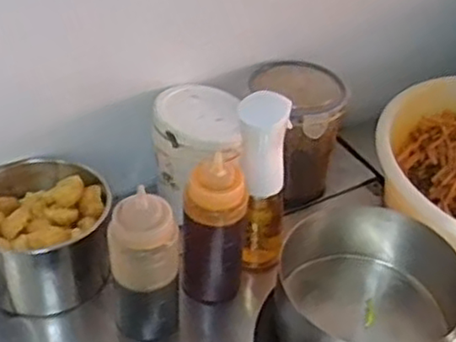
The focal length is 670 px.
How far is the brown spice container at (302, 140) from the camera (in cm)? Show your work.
Opposite edges: (274, 61), (317, 199)
Physical span ≈ 20.1 cm
Span in the image = sqrt((317 - 274)^2 + (199 - 61)^2) = 145 px
Depth = focal length * physical span / span in the image = 670 * 20.1 / 145 = 92.9 cm
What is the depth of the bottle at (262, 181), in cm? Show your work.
Opposite edges: (264, 91), (264, 270)
Physical span ≈ 20.8 cm
Span in the image = 270 - 91 = 179 px
Depth = focal length * physical span / span in the image = 670 * 20.8 / 179 = 77.9 cm
